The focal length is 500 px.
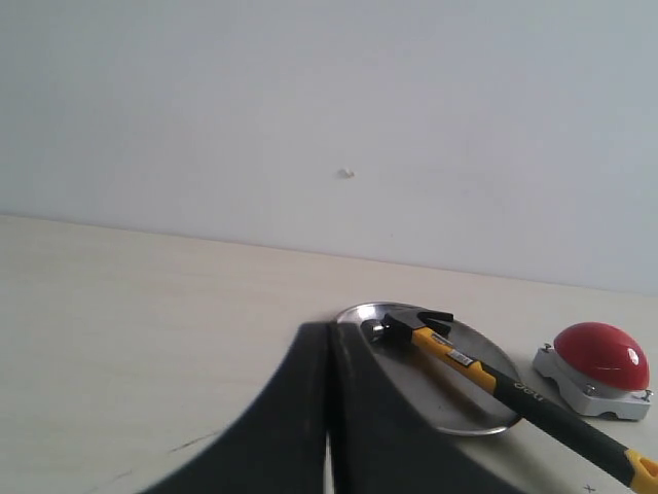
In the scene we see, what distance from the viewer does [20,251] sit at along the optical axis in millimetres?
567

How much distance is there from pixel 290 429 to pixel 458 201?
2.247 ft

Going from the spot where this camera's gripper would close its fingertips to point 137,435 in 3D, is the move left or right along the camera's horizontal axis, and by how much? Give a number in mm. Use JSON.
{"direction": "left", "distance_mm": 137}

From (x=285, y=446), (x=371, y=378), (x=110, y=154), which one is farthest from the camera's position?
(x=110, y=154)

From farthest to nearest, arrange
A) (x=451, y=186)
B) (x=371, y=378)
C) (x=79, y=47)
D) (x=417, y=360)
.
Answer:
(x=451, y=186) → (x=79, y=47) → (x=417, y=360) → (x=371, y=378)

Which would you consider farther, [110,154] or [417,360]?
[110,154]

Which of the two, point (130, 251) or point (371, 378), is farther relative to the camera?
point (130, 251)

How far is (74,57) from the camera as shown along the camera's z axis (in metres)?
0.581

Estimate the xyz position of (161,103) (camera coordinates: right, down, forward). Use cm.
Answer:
(-19.9, -14.6, 61.5)

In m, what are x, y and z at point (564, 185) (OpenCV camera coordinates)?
(0.347, -0.056, 0.743)

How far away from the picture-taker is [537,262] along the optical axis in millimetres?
791

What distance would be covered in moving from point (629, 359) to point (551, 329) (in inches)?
6.15

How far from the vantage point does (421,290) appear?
685 mm

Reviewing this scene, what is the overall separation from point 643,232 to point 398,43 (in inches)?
19.59

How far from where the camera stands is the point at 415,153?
2.259ft

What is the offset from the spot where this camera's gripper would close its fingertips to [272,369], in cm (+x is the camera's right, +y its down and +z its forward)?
(-5.1, 10.1, 34.3)

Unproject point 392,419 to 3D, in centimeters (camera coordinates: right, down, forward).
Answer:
(1.0, 2.9, 7.7)

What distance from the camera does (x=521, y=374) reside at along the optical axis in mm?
545

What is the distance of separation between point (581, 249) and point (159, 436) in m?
0.679

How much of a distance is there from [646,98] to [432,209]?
0.327 m

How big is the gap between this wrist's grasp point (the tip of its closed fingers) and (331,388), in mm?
24

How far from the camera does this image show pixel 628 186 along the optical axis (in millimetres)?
759

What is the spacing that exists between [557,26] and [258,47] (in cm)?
37.7

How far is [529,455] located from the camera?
42.8 cm

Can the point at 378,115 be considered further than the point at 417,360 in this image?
Yes

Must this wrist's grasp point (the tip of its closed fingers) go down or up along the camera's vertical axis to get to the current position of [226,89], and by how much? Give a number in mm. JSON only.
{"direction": "up", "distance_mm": 196}

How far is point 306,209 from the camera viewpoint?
27.50 inches
